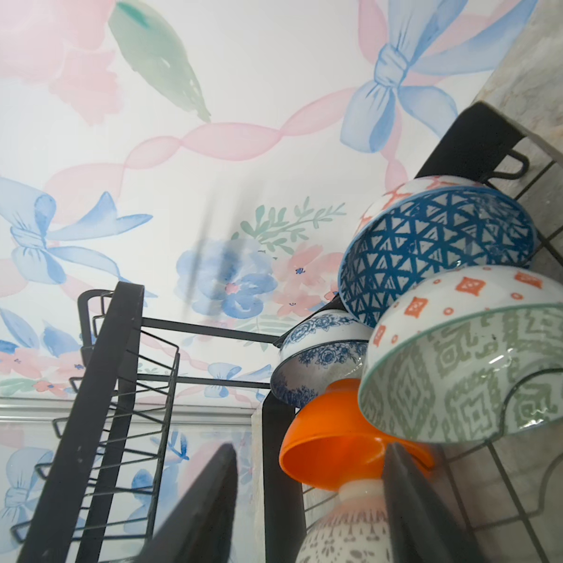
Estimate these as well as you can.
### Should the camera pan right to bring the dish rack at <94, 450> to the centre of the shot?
No

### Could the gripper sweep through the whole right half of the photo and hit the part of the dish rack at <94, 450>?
No

